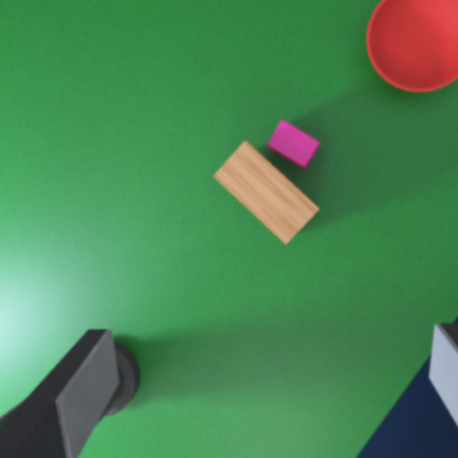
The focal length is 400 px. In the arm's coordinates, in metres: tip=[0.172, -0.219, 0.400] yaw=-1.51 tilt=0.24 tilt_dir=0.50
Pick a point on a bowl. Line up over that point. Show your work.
Bowl: pixel (422, 36)
Spot straight below the gripper: (301, 238)
Error right in the picture ≈ 0.133 m
Error up in the picture ≈ 0.217 m
Picture right, in the arm's axes = (cos(yaw), sin(yaw)) = (cos(-1.51), sin(-1.51)) = (0.061, -0.998)
Picture up, in the arm's axes = (-sin(yaw), cos(yaw)) = (0.998, 0.061)
Move = error right · picture right + error up · picture up = 0.133 · (0.061, -0.998) + 0.217 · (0.998, 0.061) = (0.225, -0.119) m
New position = tip + move = (0.172, -0.219) + (0.225, -0.119) = (0.397, -0.338) m
Distance to move = √(0.225² + (-0.119)²) = 0.255 m
Lined up before moving (within 0.02 m)? 0.255 ≥ 0.02, so no
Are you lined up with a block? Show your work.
Block: pixel (266, 191)
Spot straight below the gripper: (301, 238)
Error right in the picture ≈ -0.032 m
Error up in the picture ≈ 0.053 m
Picture right, in the arm's axes = (cos(yaw), sin(yaw)) = (cos(-1.51), sin(-1.51)) = (0.061, -0.998)
Picture up, in the arm's axes = (-sin(yaw), cos(yaw)) = (0.998, 0.061)
Move = error right · picture right + error up · picture up = -0.032 · (0.061, -0.998) + 0.053 · (0.998, 0.061) = (0.051, 0.035) m
New position = tip + move = (0.172, -0.219) + (0.051, 0.035) = (0.223, -0.184) m
Distance to move = √(0.051² + 0.035²) = 0.062 m
Lined up (within 0.02 m)? 0.062 ≥ 0.02, so no
